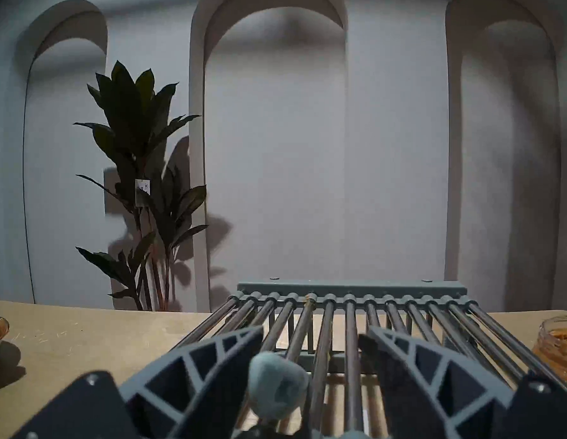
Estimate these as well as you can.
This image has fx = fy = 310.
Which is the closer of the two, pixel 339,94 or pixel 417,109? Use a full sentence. Between pixel 339,94 and pixel 417,109, the lens is nearest to pixel 417,109.
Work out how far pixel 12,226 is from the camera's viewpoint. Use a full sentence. Pixel 12,226 lies at roughly 6.1 ft from the camera.
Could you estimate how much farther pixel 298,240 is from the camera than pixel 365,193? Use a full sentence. In this image, pixel 298,240 is behind pixel 365,193 by roughly 0.8 ft.
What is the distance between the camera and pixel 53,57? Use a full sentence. In this image, the depth of pixel 53,57 is roughly 6.1 ft.
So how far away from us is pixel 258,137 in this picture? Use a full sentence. The range from the camera to pixel 258,137 is 5.7 ft.
